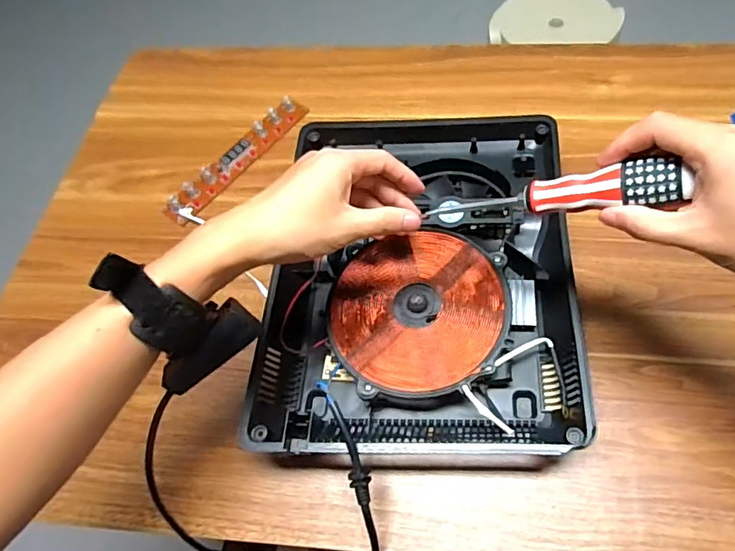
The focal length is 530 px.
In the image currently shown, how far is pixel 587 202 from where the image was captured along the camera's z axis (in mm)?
330

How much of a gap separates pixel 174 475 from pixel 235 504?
62 millimetres

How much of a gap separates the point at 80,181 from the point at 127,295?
419 mm

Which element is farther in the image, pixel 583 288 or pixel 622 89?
pixel 622 89

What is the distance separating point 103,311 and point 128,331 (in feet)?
0.059

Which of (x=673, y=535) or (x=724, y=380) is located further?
(x=724, y=380)

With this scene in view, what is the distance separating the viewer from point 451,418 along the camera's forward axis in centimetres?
44.6

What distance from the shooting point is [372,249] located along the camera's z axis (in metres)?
0.494

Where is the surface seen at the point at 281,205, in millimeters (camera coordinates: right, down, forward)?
(-56, -47, 360)

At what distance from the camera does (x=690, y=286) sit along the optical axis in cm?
46.8

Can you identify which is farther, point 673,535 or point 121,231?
point 121,231

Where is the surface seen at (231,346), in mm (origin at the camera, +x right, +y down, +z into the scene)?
(-92, 49, 379)

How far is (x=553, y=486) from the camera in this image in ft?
1.372

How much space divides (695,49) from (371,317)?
1.777 ft

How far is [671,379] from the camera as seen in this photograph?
438mm

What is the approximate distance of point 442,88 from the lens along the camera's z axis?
0.670m

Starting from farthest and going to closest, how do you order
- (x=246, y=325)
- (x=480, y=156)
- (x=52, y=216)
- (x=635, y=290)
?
(x=52, y=216), (x=480, y=156), (x=635, y=290), (x=246, y=325)

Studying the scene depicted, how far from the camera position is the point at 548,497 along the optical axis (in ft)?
1.362

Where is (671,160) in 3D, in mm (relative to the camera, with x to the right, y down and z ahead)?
(185, -70, 300)

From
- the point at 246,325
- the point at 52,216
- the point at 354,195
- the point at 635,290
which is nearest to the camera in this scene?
the point at 246,325

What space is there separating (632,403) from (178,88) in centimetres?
67.1

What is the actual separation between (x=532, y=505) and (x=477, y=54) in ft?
1.802

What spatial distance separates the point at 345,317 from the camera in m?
0.465
